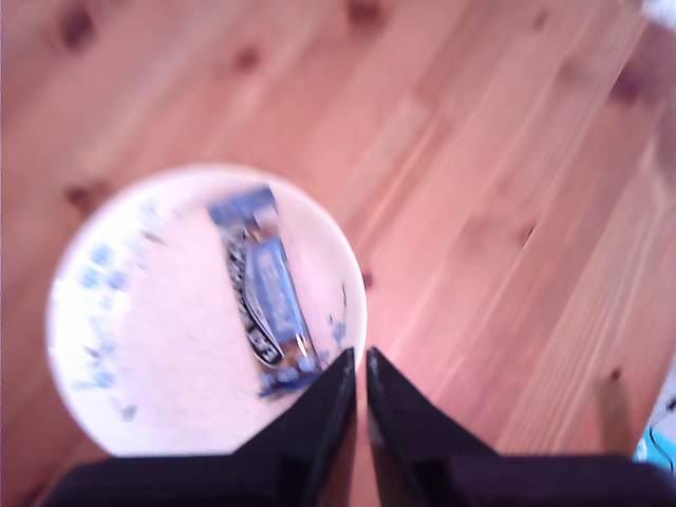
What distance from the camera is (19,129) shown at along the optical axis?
415mm

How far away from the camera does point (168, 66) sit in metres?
0.439

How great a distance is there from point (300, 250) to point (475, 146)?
185mm

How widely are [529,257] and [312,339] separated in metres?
0.190

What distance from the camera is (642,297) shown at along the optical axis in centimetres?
38.5

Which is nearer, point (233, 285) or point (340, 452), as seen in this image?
point (340, 452)

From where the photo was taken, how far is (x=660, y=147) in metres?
0.429

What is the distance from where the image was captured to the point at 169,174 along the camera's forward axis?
405 mm

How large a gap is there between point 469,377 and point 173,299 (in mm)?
231

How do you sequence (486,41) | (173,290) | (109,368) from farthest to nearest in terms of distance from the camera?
(486,41) → (173,290) → (109,368)

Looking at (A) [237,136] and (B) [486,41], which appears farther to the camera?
(B) [486,41]

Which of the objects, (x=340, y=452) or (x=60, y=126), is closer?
(x=340, y=452)

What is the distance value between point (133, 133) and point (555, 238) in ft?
1.213

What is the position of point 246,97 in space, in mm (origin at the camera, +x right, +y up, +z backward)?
(-89, 146, -431)

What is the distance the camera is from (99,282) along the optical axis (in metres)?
0.340

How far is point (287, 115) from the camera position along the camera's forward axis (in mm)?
427

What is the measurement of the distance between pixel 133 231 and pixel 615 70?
45.3 cm

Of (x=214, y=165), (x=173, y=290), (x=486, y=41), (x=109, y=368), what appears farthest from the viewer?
(x=486, y=41)

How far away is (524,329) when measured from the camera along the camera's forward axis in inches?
14.72

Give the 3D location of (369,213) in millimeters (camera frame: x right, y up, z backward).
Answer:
(20, 38, -400)

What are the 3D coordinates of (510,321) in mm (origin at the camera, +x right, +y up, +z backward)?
(130, -49, -376)

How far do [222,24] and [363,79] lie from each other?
14.6 cm

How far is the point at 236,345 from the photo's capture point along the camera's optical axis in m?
0.354
